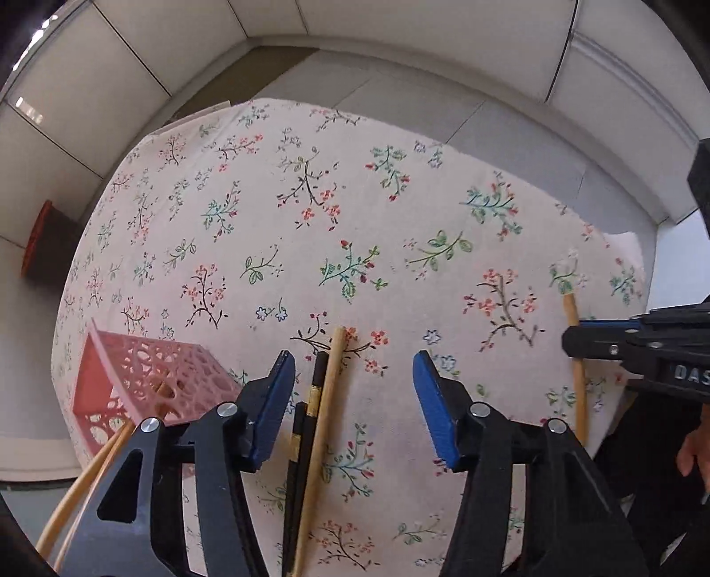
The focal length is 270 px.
**At which pixel can you see a floral cloth, and how far away, in mm? Return JSON.**
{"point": [355, 222], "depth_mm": 188}

**What's the depth of point <159, 108> in this frame? I need it in mm. Return JSON.**
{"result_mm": 663}

**For this image, determine the depth of the pink perforated holder. I need it in mm. Return JSON.**
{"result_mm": 93}

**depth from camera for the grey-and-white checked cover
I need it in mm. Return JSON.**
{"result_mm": null}

**is point <242, 422> further away than 100 millimeters from cam
Return JSON.**
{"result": false}

